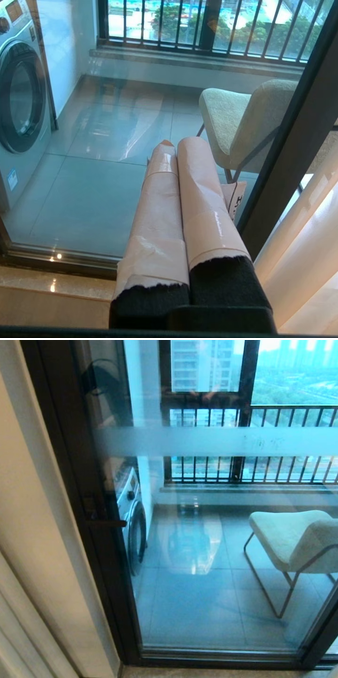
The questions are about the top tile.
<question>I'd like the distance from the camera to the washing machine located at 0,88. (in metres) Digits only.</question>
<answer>0.715</answer>
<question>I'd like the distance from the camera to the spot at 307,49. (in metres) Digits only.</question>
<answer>0.605</answer>
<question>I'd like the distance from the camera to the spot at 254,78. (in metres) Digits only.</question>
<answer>0.661</answer>
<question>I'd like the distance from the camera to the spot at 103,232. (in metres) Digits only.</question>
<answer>1.111</answer>
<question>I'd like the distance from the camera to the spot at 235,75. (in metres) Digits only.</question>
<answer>0.658</answer>
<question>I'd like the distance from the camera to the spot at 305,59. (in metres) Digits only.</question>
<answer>0.618</answer>
